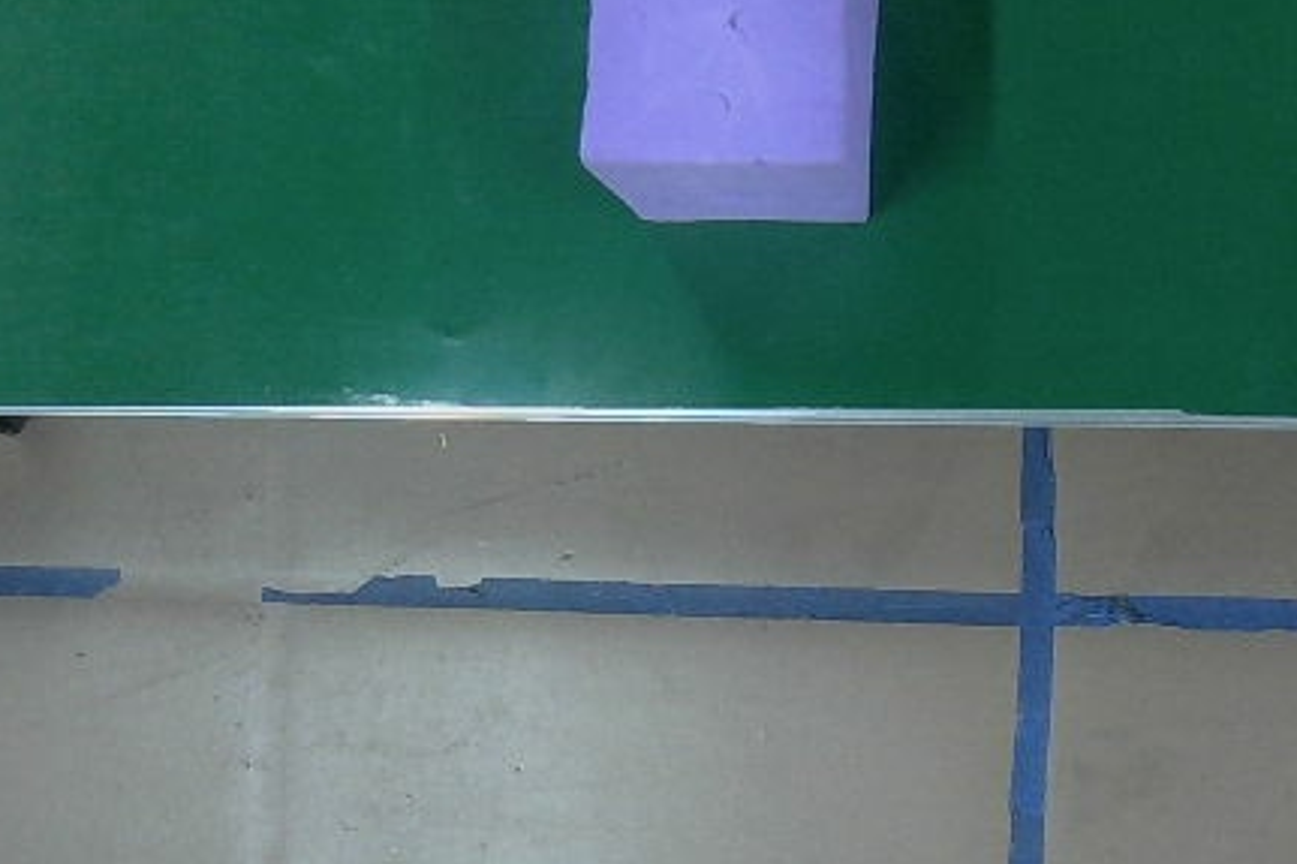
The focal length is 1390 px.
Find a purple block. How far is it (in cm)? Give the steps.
Location: (729, 46)
Opposite edges: (588, 51), (877, 51)
Size in pixels = 877 - 588 = 289 px
Real size ≈ 6.4 cm
Distance = focal length · real size / size in pixels = 1390 · 6.4 / 289 = 30.8 cm
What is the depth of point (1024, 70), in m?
0.347
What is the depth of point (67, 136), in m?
0.386
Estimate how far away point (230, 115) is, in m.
0.379
